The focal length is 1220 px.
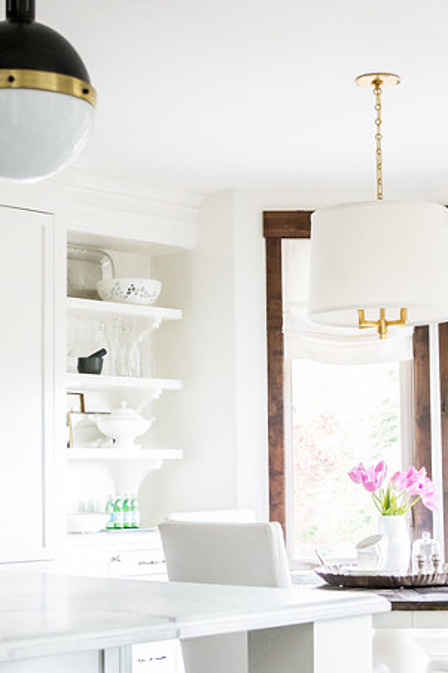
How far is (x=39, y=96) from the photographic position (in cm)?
226

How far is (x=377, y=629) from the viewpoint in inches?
142

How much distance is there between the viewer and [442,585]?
12.7ft

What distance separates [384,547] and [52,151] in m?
2.39

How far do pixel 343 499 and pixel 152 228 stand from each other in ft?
5.38

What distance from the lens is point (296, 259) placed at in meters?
6.10

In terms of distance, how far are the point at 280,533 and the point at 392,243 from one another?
1100mm

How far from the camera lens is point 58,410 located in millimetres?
5218

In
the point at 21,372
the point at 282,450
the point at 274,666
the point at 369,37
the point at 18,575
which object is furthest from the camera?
the point at 282,450

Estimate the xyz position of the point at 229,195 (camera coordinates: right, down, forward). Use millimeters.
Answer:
(28, -680, 6041)

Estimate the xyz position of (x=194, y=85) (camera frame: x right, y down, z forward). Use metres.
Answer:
(-0.11, -0.90, 4.52)

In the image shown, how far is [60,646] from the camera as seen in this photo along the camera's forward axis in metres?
1.82

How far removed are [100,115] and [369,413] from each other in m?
2.20

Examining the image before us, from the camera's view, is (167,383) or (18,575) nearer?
(18,575)

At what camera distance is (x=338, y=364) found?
615 cm

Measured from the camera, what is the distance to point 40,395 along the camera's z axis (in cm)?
514

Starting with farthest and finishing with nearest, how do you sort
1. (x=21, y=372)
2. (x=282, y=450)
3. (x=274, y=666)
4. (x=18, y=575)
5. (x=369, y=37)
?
(x=282, y=450)
(x=21, y=372)
(x=369, y=37)
(x=18, y=575)
(x=274, y=666)

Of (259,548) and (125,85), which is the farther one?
(125,85)

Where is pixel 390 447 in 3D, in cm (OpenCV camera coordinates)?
(84, 56, 614)

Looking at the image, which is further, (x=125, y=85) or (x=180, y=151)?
(x=180, y=151)

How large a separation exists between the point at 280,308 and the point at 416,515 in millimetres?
1251

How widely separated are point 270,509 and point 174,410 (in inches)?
28.5

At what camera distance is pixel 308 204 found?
6.13 meters
